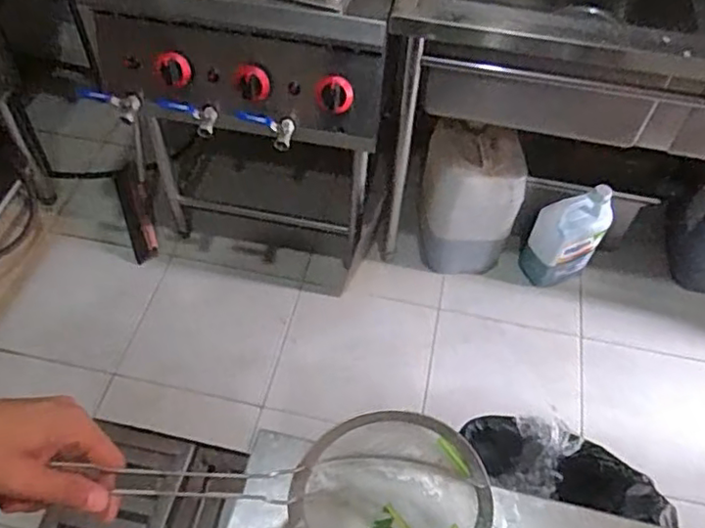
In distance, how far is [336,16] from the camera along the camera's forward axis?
3.714 ft

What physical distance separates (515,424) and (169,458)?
0.82 meters

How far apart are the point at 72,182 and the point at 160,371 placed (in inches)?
28.07

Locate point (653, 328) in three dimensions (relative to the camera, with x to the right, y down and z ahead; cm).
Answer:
(81.8, 17.4, 168.4)

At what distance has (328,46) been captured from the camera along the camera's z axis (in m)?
1.17

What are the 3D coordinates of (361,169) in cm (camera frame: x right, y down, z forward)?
(2.3, -23.5, 154.2)

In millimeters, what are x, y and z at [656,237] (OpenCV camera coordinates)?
(828, -73, 1689)

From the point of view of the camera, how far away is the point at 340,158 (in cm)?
202.3

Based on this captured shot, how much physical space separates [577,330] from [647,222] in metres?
0.35

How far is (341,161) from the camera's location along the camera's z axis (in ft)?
6.66

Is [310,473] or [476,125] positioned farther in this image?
[476,125]

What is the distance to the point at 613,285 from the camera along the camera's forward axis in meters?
1.75

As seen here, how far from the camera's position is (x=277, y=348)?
1.64 meters

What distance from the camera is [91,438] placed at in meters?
0.46

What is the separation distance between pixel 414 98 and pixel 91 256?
1.05 meters

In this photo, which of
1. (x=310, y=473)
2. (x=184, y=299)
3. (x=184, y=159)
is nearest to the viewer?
(x=310, y=473)

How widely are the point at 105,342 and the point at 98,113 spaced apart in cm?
83.0

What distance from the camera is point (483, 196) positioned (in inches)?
61.82

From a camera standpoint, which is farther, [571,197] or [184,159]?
[184,159]

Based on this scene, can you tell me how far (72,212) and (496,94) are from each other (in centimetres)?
130.3

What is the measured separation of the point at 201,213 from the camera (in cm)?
183.5

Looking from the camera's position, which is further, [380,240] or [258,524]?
[380,240]

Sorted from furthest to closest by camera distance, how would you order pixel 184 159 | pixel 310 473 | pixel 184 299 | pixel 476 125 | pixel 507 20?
pixel 184 159, pixel 184 299, pixel 476 125, pixel 507 20, pixel 310 473
